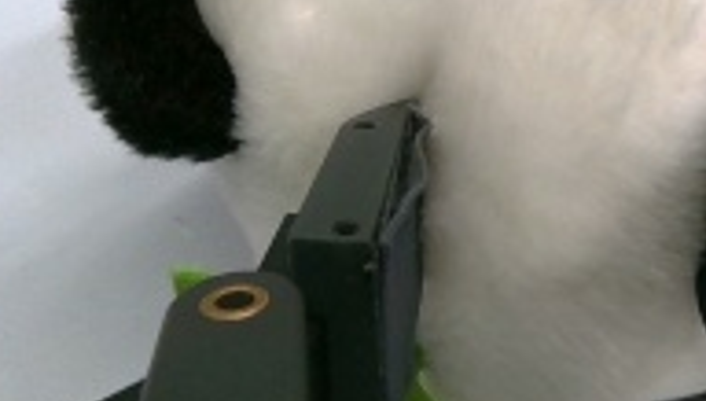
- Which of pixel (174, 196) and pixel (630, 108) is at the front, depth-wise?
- pixel (630, 108)
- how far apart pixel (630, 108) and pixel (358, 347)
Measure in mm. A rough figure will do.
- 38 mm
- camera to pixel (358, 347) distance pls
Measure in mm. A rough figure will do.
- 72 mm
